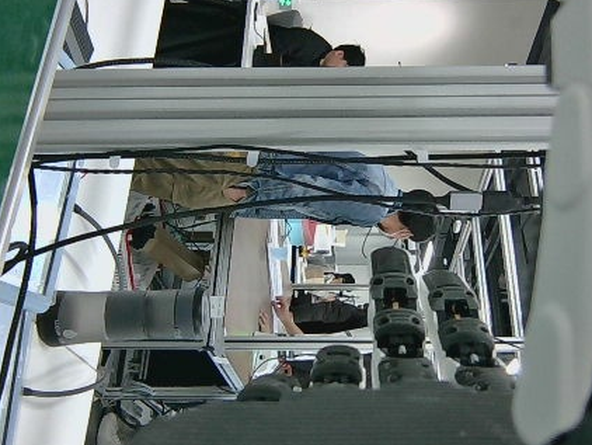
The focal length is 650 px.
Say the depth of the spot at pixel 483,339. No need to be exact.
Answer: Approximately 21 centimeters
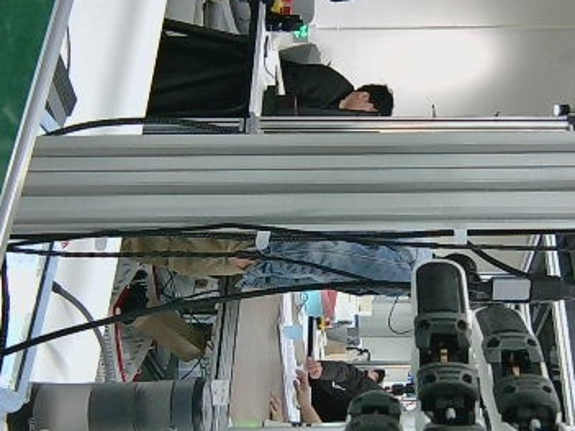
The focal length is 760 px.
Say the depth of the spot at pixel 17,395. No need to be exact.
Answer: Approximately 80 centimeters
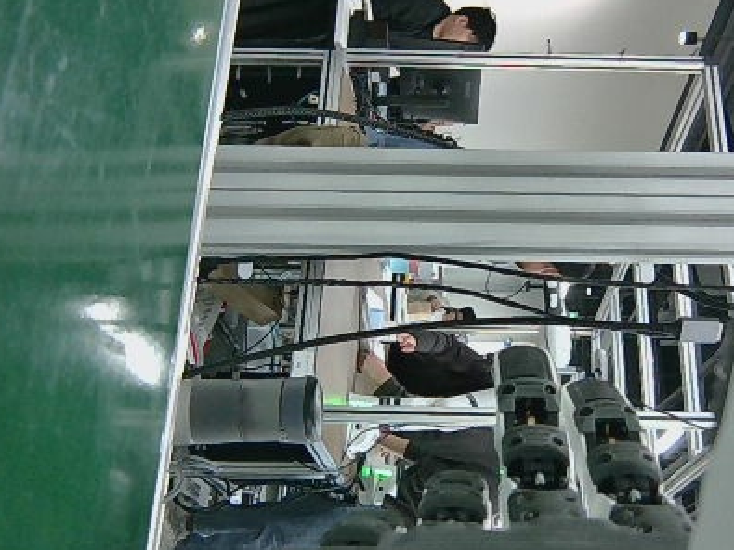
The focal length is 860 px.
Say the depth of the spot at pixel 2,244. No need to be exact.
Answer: Approximately 20 centimeters
